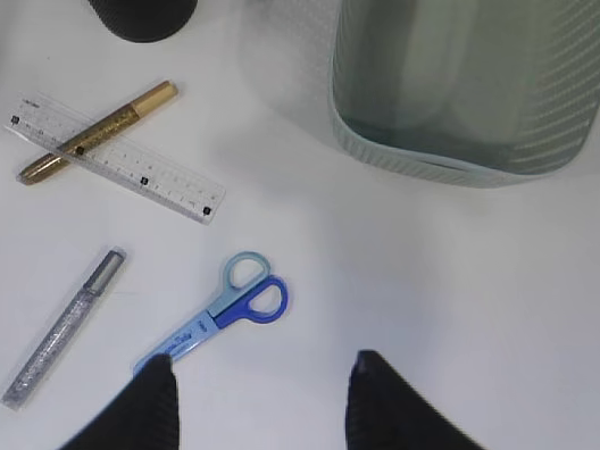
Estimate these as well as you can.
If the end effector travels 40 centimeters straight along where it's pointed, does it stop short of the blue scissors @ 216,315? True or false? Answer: false
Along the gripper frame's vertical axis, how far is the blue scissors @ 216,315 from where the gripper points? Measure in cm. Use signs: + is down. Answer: 13.1
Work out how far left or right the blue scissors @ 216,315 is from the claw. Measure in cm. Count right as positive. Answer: -2.6
